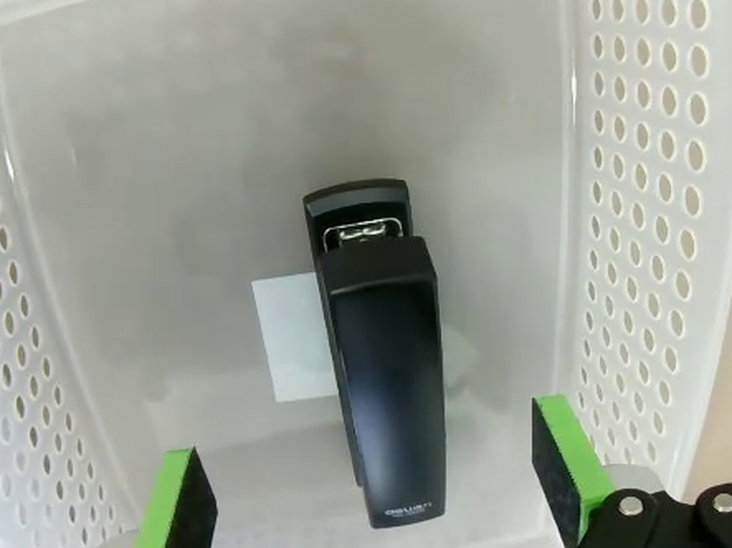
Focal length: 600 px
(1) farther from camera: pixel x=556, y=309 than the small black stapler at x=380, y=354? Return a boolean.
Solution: true
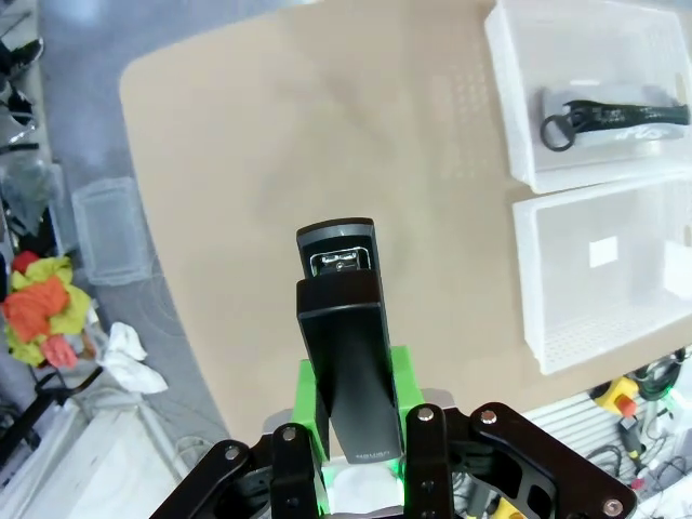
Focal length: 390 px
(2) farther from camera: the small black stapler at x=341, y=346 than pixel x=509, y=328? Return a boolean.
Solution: false
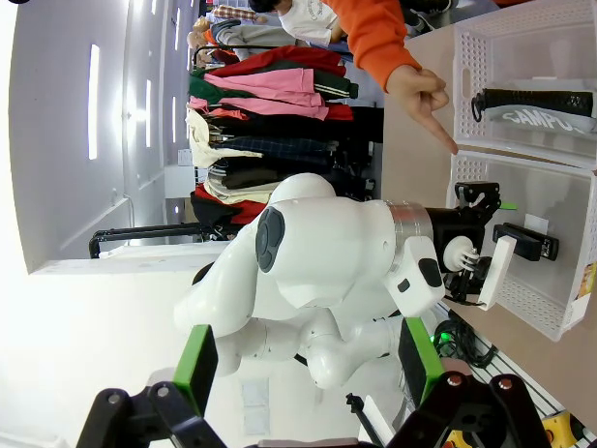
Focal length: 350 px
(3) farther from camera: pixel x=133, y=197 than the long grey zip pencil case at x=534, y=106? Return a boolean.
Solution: true
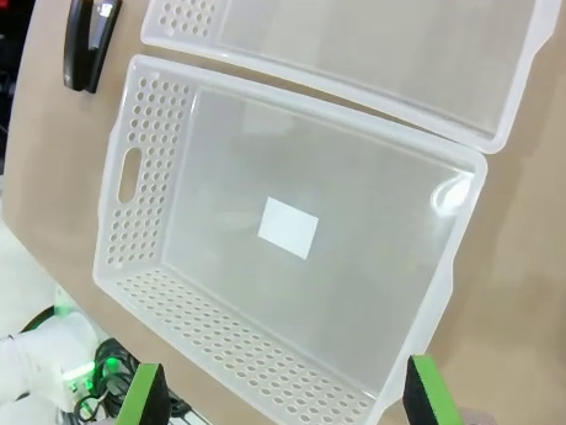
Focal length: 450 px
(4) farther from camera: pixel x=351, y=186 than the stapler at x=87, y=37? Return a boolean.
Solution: false
